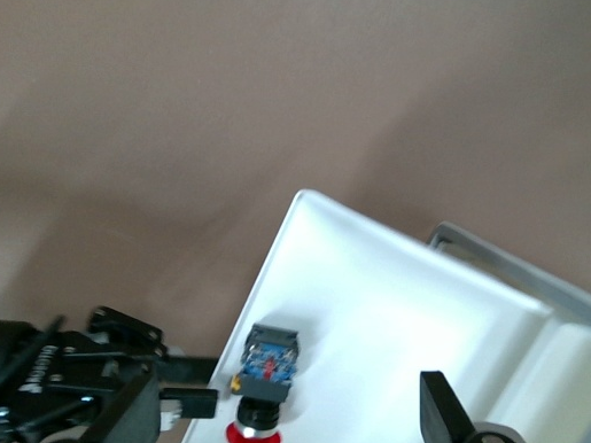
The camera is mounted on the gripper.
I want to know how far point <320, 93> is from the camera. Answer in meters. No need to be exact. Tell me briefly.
Point <320, 93> sits about 0.42 meters away.
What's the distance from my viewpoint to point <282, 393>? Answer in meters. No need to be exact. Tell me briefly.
Approximately 0.29 meters.
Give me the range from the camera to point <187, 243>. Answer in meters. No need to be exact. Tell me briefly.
It's roughly 0.45 meters from the lens.
